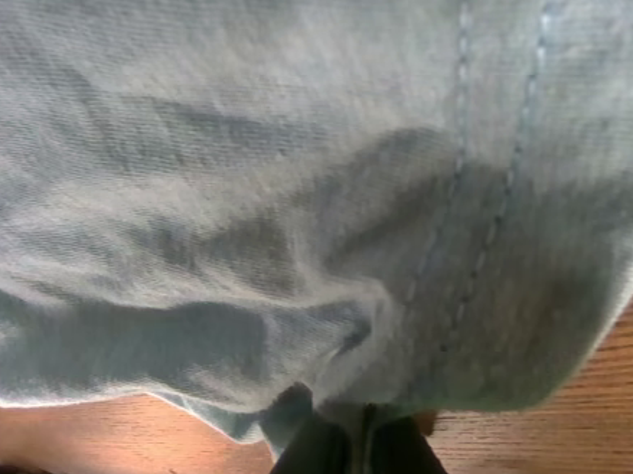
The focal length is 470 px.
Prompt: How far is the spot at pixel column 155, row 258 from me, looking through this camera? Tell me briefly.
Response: Maybe 0.087 m.

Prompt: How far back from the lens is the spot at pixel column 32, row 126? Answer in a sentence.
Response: Its depth is about 0.073 m.

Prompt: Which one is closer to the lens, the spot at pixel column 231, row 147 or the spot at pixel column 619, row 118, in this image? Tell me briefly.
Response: Going with the spot at pixel column 619, row 118.

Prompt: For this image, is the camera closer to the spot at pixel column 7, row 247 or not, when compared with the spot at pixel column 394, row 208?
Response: no

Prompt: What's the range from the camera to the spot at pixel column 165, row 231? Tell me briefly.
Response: Somewhere near 0.081 m.

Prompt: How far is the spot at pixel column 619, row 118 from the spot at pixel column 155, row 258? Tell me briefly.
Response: Roughly 0.075 m in a straight line.

